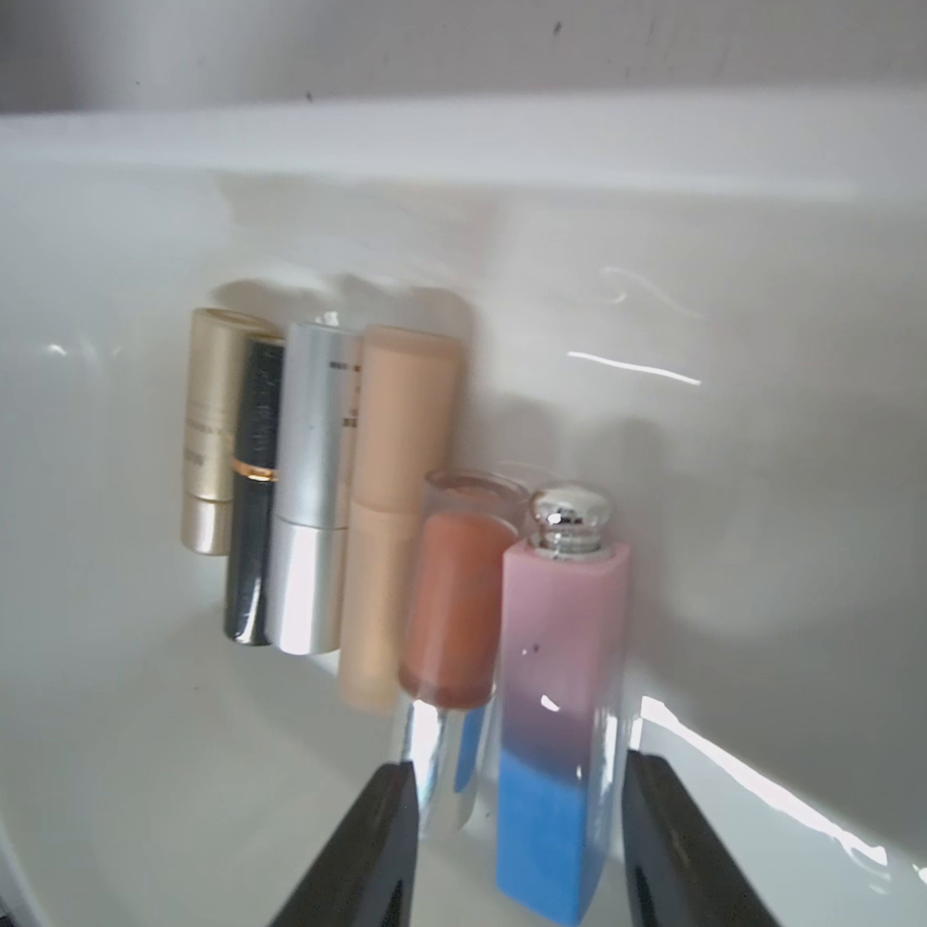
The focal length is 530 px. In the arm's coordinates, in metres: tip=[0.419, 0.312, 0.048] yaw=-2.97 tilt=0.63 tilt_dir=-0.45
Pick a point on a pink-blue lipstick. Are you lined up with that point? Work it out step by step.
Pink-blue lipstick: at (557, 705)
Where the gripper would land if lowered vertically: (521, 766)
Offset right in the image ≈ 0.007 m
Offset up in the image ≈ 0.014 m
Image right, in the arm's axes = (cos(yaw), sin(yaw)) = (cos(-2.97), sin(-2.97)) = (-0.985, -0.171)
Image up, in the arm's axes = (-sin(yaw), cos(yaw)) = (0.171, -0.985)
Move = offset right · image right + offset up · image up = 0.007 · (-0.985, -0.171) + 0.014 · (0.171, -0.985) = (-0.005, -0.015) m
Goal = tip + move = (0.419, 0.312) + (-0.005, -0.015) = (0.414, 0.297) m
Distance to move = √((-0.005)² + (-0.015)²) = 0.016 m
Lined up (within 0.02 m)? 0.016 < 0.02, so yes
